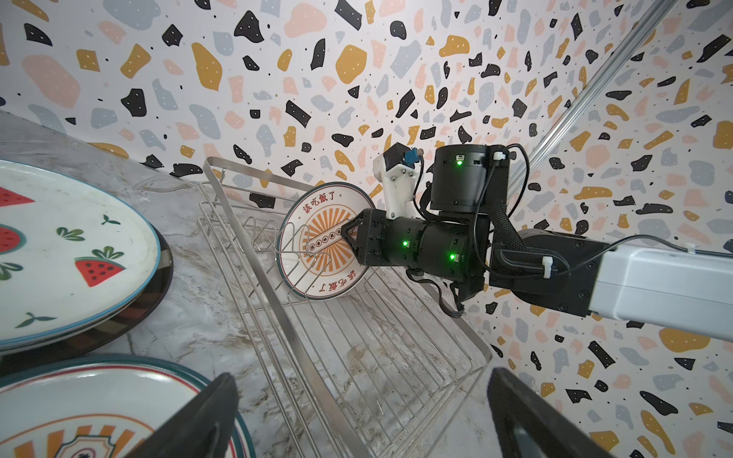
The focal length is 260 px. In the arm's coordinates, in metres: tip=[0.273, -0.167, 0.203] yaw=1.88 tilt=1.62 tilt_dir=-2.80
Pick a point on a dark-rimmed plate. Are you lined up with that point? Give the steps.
Dark-rimmed plate: pixel (152, 305)
Where the gripper would land if lowered vertically: below the picture
Gap right in the picture ≈ -0.132 m
Gap up in the picture ≈ 0.141 m
Picture right, in the arm's axes = (cos(yaw), sin(yaw)) = (cos(1.88), sin(1.88)) = (-0.304, 0.953)
Picture up, in the arm's axes = (-sin(yaw), cos(yaw)) = (-0.953, -0.304)
Move = gap right × picture right + gap up × picture up = -0.132 × (-0.304, 0.953) + 0.141 × (-0.953, -0.304) = (-0.094, -0.169) m
Goal = tip + move = (0.273, -0.167) + (-0.094, -0.169) = (0.179, -0.336) m
Length of the move = √((-0.094)² + (-0.169)²) = 0.193 m
Lined up (within 0.02 m)? 0.193 ≥ 0.02, so no
